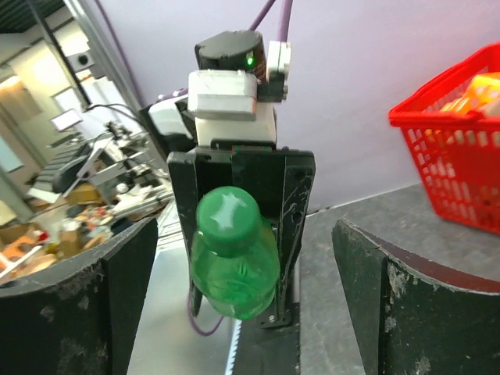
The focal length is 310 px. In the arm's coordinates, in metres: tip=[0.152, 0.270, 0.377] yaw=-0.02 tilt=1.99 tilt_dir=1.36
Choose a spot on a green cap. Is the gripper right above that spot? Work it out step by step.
Green cap: pixel (228, 212)
Where the gripper would land: (244, 224)
Offset right in the picture ≈ -0.004 m
Offset up in the picture ≈ -0.001 m
Picture right, in the arm's axes = (cos(yaw), sin(yaw)) = (cos(-0.02), sin(-0.02)) = (1.000, -0.020)
Picture up, in the arm's axes = (-sin(yaw), cos(yaw)) = (0.020, 1.000)
Move = offset right × picture right + offset up × picture up = -0.004 × (1.000, -0.020) + (-0.001) × (0.020, 1.000) = (-0.004, -0.001) m
New position = tip + move = (0.152, 0.270) + (-0.004, -0.001) = (0.148, 0.269) m
Length of the move = √((-0.004)² + (-0.001)²) = 0.004 m
Lined up (within 0.02 m)? 0.004 < 0.02, so yes
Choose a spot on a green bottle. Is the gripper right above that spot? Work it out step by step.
Green bottle: pixel (235, 259)
Where the gripper would land: (244, 224)
Offset right in the picture ≈ -0.012 m
Offset up in the picture ≈ 0.000 m
Picture right, in the arm's axes = (cos(yaw), sin(yaw)) = (cos(-0.02), sin(-0.02)) = (1.000, -0.020)
Picture up, in the arm's axes = (-sin(yaw), cos(yaw)) = (0.020, 1.000)
Move = offset right × picture right + offset up × picture up = -0.012 × (1.000, -0.020) + 0.000 × (0.020, 1.000) = (-0.012, 0.000) m
New position = tip + move = (0.152, 0.270) + (-0.012, 0.000) = (0.140, 0.270) m
Length of the move = √((-0.012)² + 0.000²) = 0.012 m
Lined up (within 0.02 m)? 0.012 < 0.02, so yes
